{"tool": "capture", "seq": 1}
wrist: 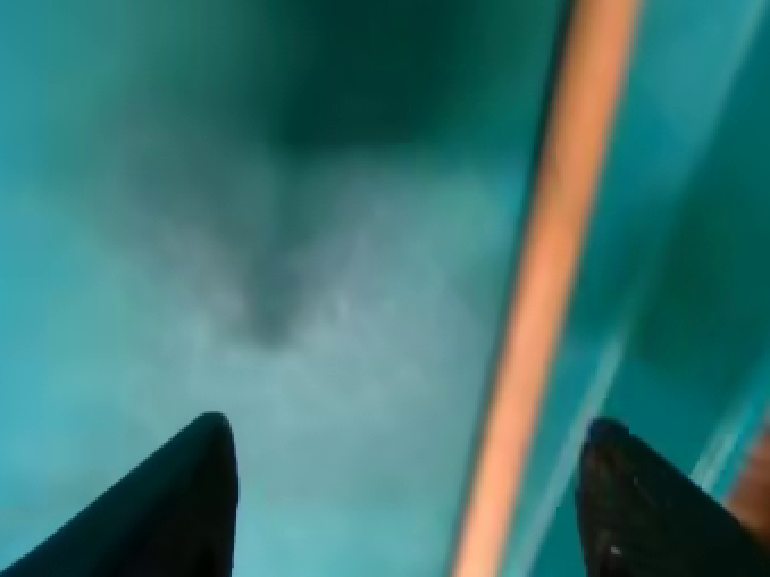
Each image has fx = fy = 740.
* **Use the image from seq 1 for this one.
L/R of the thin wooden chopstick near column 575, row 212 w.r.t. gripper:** Right
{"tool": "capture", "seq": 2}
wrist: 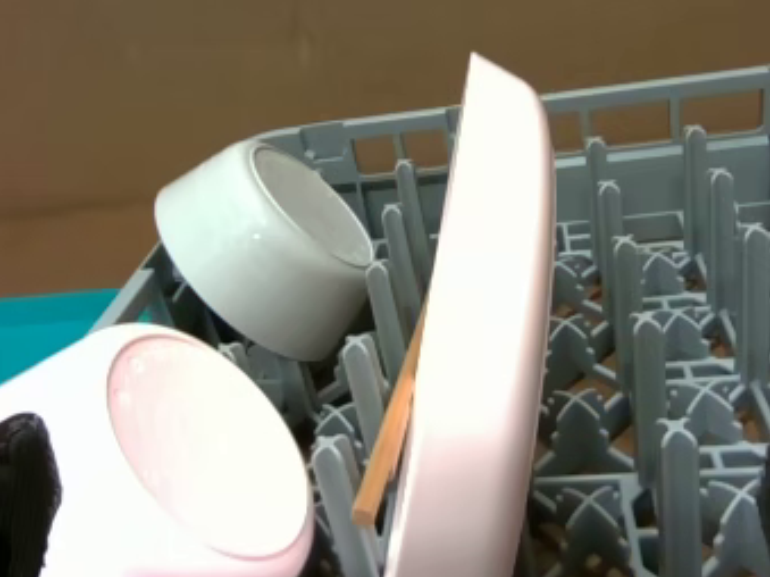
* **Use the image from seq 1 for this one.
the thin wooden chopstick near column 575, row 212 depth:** 9.7 centimetres
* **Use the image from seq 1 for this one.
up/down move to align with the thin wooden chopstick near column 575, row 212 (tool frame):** 2.8 centimetres up
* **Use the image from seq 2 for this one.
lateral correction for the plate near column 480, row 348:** 1.3 centimetres to the right
